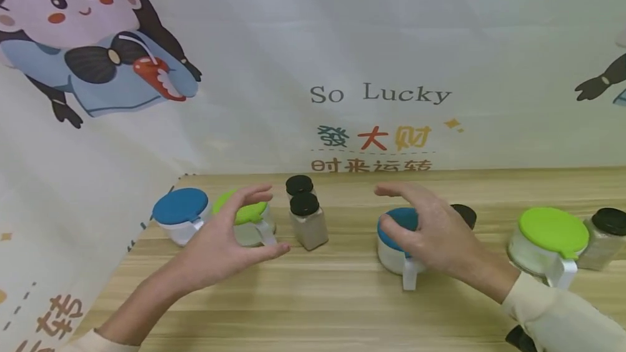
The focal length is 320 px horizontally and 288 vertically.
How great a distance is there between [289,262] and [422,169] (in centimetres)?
34.1

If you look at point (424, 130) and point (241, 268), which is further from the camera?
point (424, 130)

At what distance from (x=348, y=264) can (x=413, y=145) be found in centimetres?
26.4

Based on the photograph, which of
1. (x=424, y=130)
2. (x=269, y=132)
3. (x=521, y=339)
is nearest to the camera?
(x=521, y=339)

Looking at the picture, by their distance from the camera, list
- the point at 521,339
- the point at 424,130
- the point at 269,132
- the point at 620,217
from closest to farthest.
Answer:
the point at 521,339, the point at 620,217, the point at 424,130, the point at 269,132

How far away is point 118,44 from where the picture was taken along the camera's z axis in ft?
1.673

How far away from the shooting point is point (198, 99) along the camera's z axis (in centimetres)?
56.9

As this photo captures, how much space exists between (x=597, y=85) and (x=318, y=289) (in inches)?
20.60

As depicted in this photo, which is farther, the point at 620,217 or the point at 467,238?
the point at 620,217

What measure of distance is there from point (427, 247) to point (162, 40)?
477 mm

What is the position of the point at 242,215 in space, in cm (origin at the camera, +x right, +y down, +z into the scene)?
(-10.5, 6.7, 49.9)

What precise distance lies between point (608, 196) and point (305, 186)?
536 millimetres

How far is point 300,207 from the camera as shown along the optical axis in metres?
0.497

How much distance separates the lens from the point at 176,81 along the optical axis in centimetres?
54.6

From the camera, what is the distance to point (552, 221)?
386 millimetres

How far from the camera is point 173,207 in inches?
21.42

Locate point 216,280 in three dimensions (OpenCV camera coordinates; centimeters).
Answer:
(-9.9, 12.0, 34.9)

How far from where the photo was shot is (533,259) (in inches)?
16.66

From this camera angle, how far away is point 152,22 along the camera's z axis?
0.471m

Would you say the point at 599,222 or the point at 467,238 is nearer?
the point at 467,238

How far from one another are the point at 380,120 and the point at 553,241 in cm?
31.6

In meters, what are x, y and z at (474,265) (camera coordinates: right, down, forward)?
(0.161, 0.100, 0.306)

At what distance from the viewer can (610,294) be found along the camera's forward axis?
0.389m
